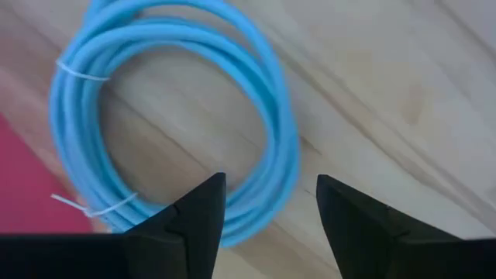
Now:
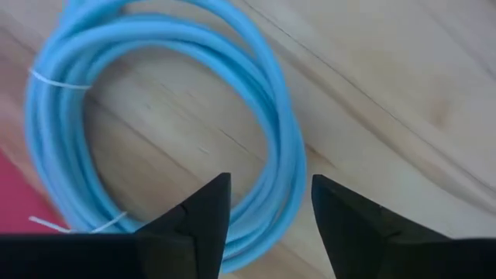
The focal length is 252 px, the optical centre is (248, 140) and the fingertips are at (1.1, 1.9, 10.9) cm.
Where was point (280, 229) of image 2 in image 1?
[275, 208]
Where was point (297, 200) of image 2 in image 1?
[292, 183]
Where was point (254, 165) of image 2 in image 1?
[254, 152]
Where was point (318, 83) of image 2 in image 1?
[312, 82]
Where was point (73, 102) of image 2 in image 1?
[92, 91]
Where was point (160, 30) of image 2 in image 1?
[172, 32]
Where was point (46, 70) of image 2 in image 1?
[72, 63]
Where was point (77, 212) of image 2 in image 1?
[95, 190]
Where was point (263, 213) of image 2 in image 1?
[260, 196]
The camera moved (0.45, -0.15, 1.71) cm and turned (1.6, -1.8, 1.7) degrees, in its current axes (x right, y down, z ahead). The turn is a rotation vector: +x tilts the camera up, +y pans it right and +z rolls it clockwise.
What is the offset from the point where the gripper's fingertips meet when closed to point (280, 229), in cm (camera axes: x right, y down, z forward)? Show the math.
Match in image 1: (275, 208)
Lens distortion: small
Corrected for the turn = (275, 208) rotated by (-1.6, 1.8, -1.7) degrees = (285, 215)
Disparity in y = 215 - 229 = -14 px
Pixels from centre = 215 - 140 = 75 px
Depth = (focal length · move down - pixels from centre · move ahead) / disparity = (252 · (-0.15) - 75 · 1.71) / (-14) = (-37.8 - 128.25) / (-14) = -166.05 / (-14) = 11.9 cm
Right of the camera = (x - centre x) · depth / focal length = (280 - 248) · 11.9 / 252 = 1.5 cm
Down from the camera = (y - centre y) · depth / focal length = (229 - 140) · 11.9 / 252 = 4.2 cm
From the fingertips = (right, down, depth) - fingertips = (1.5, 4.2, 11.9) - (1.1, 1.9, 10.9) = (0.4, 2.3, 1.0) cm
Between the fingers? no
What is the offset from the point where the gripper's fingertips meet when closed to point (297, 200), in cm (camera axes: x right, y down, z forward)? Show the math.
Match in image 1: (292, 183)
Lens distortion: small
Corrected for the turn = (292, 183) rotated by (-1.6, 1.8, -1.7) degrees = (302, 189)
Disparity in y = 189 - 200 = -11 px
Pixels from centre = 189 - 140 = 49 px
Depth = (focal length · move down - pixels from centre · move ahead) / disparity = (252 · (-0.15) - 49 · 1.71) / (-11) = (-37.8 - 83.79) / (-11) = -121.59 / (-11) = 11.1 cm
Right of the camera = (x - centre x) · depth / focal length = (297 - 248) · 11.1 / 252 = 2.2 cm
Down from the camera = (y - centre y) · depth / focal length = (200 - 140) · 11.1 / 252 = 2.6 cm
From the fingertips = (right, down, depth) - fingertips = (2.2, 2.6, 11.1) - (1.1, 1.9, 10.9) = (1.1, 0.7, 0.2) cm
Between the fingers? yes
